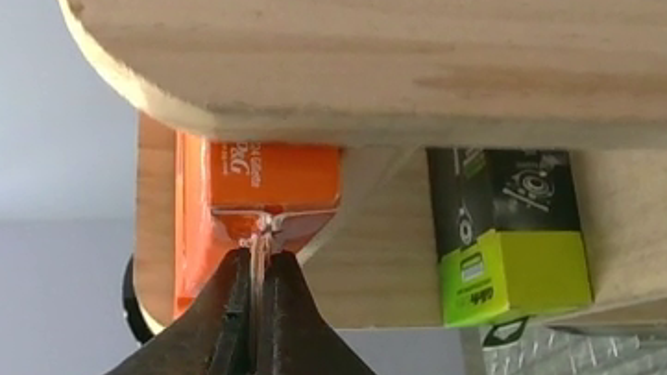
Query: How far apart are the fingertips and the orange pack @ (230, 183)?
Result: approx 1.2 in
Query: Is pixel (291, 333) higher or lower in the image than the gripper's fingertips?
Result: lower
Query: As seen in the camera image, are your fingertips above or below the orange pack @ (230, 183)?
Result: below
